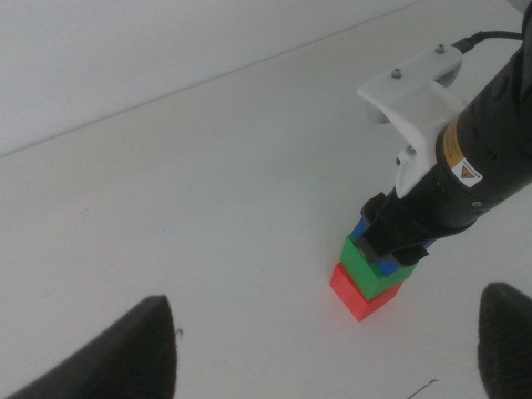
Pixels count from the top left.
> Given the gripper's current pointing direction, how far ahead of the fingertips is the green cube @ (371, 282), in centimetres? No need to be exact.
about 28 centimetres
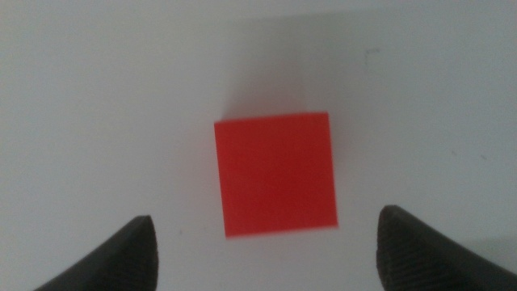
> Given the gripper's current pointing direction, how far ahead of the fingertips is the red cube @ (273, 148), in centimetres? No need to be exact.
about 5 centimetres
